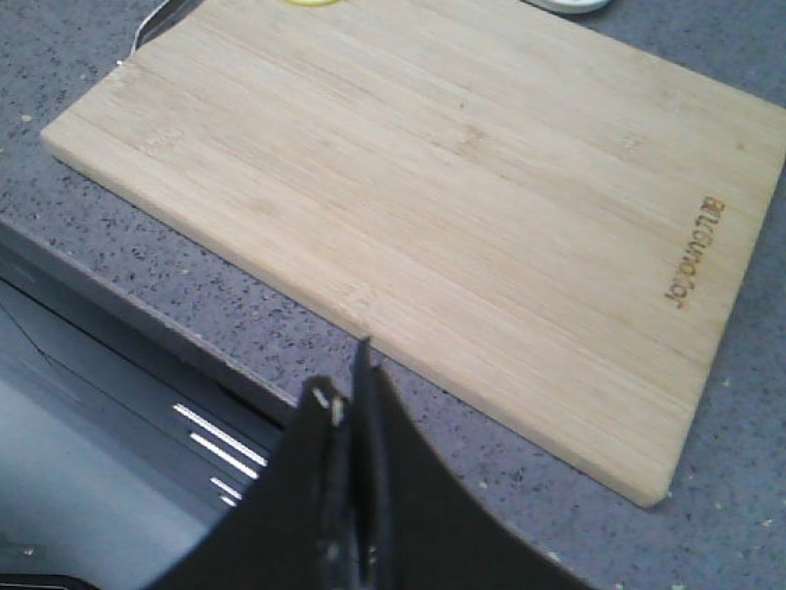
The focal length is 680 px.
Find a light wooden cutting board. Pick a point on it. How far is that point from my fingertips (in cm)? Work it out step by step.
Where the fingertips would meet: pixel (353, 427), depth ≈ 11.7 cm
Light wooden cutting board: pixel (509, 195), depth ≈ 34.2 cm
Forward = object depth − fingertip depth = 34.2 − 11.7 = 22.5 cm
Right of the fingertips ≈ 8.3 cm
Down from the fingertips ≈ -5.3 cm
Total distance = √(forward² + right² + down²) = √(22.5² + 8.3² + (-5.3)²) = 24.6 cm
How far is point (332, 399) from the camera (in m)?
0.104
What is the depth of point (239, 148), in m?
0.350
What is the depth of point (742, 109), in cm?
37.8
